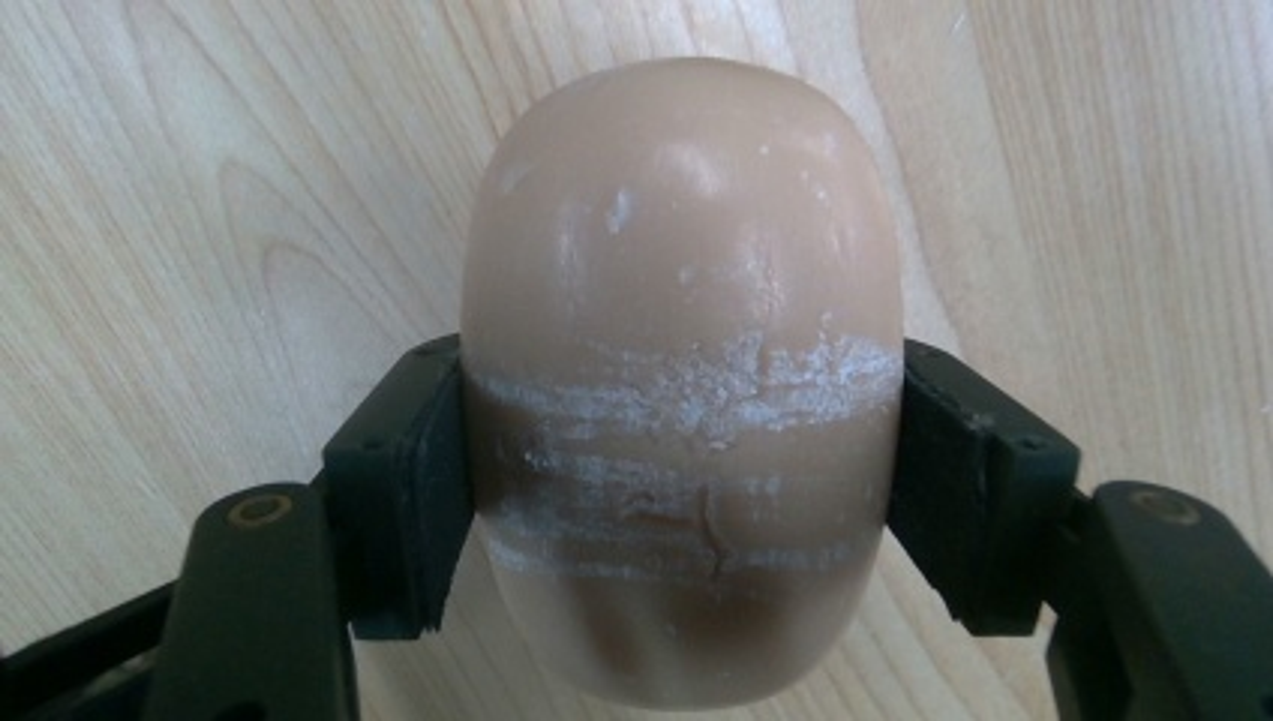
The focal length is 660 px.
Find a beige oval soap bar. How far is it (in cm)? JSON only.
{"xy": [683, 322], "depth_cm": 6.4}
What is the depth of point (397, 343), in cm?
12.4
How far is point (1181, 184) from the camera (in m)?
0.119
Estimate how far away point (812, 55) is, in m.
0.113
